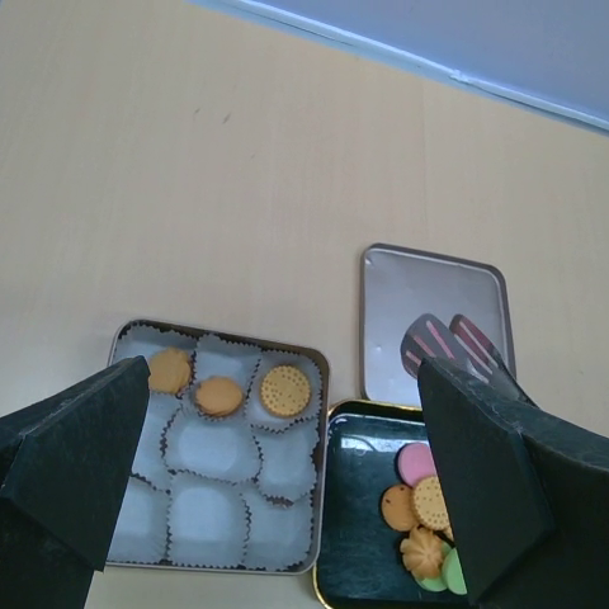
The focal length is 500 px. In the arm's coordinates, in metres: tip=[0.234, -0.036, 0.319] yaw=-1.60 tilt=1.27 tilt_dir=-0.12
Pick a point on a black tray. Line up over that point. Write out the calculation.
Black tray: at (359, 571)
Spot straight below the gripper: (195, 452)
Error right in the image ≈ 0.151 m
Error up in the image ≈ -0.097 m
Image right, in the arm's axes = (cos(yaw), sin(yaw)) = (cos(-1.60), sin(-1.60)) = (-0.029, -1.000)
Image up, in the arm's axes = (-sin(yaw), cos(yaw)) = (1.000, -0.029)
Move = error right × image right + error up × image up = 0.151 × (-0.029, -1.000) + (-0.097) × (1.000, -0.029) = (-0.101, -0.148) m
New position = tip + move = (0.234, -0.036) + (-0.101, -0.148) = (0.133, -0.184) m
Distance to move = √((-0.101)² + (-0.148)²) = 0.179 m
Lined up before moving (within 0.02 m)? 0.179 ≥ 0.02, so no
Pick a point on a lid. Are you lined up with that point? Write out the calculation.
Lid: at (430, 305)
Spot straight below the gripper: (195, 452)
Error right in the image ≈ 0.247 m
Error up in the image ≈ 0.164 m
Image right, in the arm's axes = (cos(yaw), sin(yaw)) = (cos(-1.60), sin(-1.60)) = (-0.029, -1.000)
Image up, in the arm's axes = (-sin(yaw), cos(yaw)) = (1.000, -0.029)
Move = error right × image right + error up × image up = 0.247 × (-0.029, -1.000) + 0.164 × (1.000, -0.029) = (0.157, -0.252) m
New position = tip + move = (0.234, -0.036) + (0.157, -0.252) = (0.391, -0.288) m
Distance to move = √(0.157² + (-0.252)²) = 0.297 m
Lined up (within 0.02 m)? 0.297 ≥ 0.02, so no
